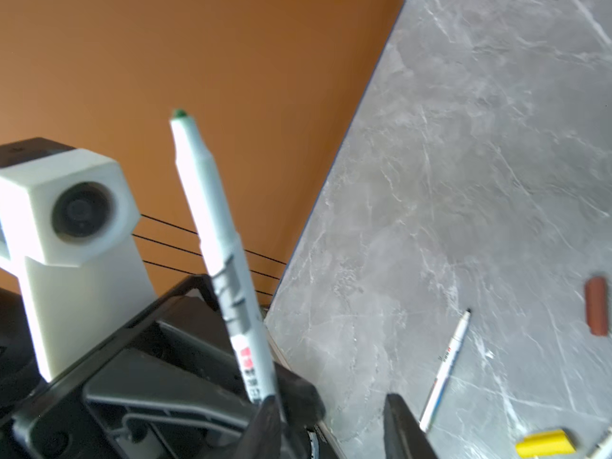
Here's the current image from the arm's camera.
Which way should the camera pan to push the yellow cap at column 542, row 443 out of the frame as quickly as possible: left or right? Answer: left
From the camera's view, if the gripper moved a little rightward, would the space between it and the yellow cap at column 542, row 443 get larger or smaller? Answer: smaller
